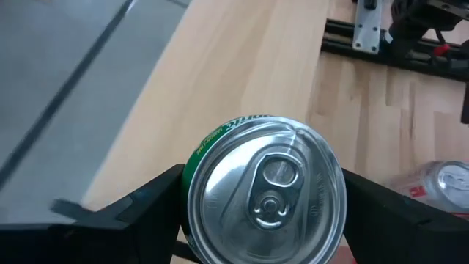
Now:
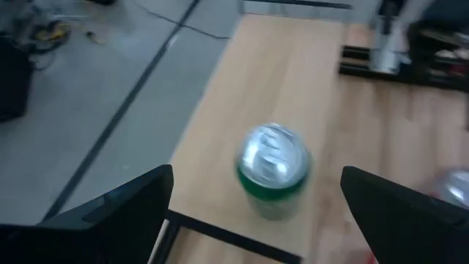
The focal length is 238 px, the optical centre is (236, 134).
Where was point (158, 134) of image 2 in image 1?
[115, 111]
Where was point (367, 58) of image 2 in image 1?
[347, 34]
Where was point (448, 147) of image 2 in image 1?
[425, 136]
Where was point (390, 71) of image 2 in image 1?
[371, 50]
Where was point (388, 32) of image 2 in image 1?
[372, 6]
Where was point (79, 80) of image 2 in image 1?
[14, 43]
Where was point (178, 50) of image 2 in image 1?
[138, 16]
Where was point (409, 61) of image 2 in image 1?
[390, 41]
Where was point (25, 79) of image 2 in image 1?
out of view
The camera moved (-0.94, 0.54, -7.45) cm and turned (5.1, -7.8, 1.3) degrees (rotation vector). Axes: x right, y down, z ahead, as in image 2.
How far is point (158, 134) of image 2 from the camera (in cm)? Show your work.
Same point in image 1: (115, 111)
Lens distortion: small
With the camera's turn undone = (115, 111) rotated by (-5.1, 7.8, -1.3) degrees = (154, 135)
Shift in x = 154 - 158 = -4 px, too small to triangulate
Depth by eye ~ 157.4 cm
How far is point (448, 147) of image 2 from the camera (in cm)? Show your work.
Same point in image 1: (425, 136)
Lens distortion: small
With the camera's turn undone = (425, 136) rotated by (-5.1, 7.8, -1.3) degrees = (486, 154)
Shift in x = 486 - 448 = 38 px
Pixels from centre = 486 - 236 = 250 px
Depth = (focal length * move right - pixels from centre * move ahead) / shift = (238 * (-0.94) - 250 * (-7.45)) / 38 = (-223.72 - (-1862.5)) / 38 = 1638.78 / 38 = 43.1 cm
